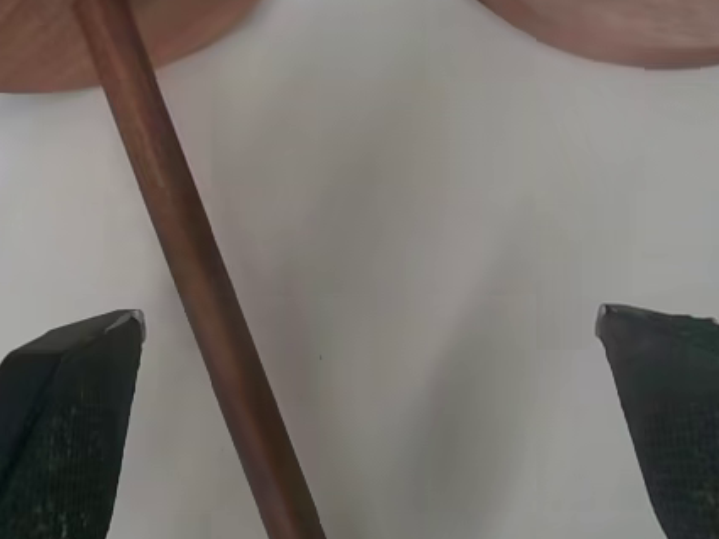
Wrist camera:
Q1. Can you tell me which is farther away, the rod at pixel x=202, y=301 or point x=44, y=78? Use a full sentence.
A1. Seen from the camera, of the rod at pixel x=202, y=301 and point x=44, y=78 the further one is point x=44, y=78.

Q2. Which would the camera see as farther away: point x=80, y=402 or point x=469, y=489? Use a full sentence.
A2. Of point x=80, y=402 and point x=469, y=489, the one with the larger depth is point x=469, y=489.

Q3. From where this photo was taken, how far away is point x=620, y=320? A rough figure will do. Use a full sentence.
A3. Point x=620, y=320 sits 101 mm from the camera.

Q4. Which is further into the scene, point x=718, y=487 or point x=134, y=95? Use a full sentence.
A4. Between point x=718, y=487 and point x=134, y=95, the more distant from the lens is point x=134, y=95.

Q5. How far away from the viewer does point x=672, y=377 sit? A rough figure will do. Use a full sentence.
A5. Point x=672, y=377 sits 85 mm from the camera.

